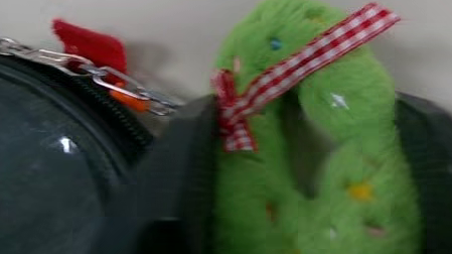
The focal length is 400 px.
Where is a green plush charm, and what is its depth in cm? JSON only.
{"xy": [340, 245], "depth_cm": 7.7}
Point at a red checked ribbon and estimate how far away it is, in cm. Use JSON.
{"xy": [371, 20], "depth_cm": 9.2}
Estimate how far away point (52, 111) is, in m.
0.10
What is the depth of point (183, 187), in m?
0.07
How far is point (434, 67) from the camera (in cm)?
10.7
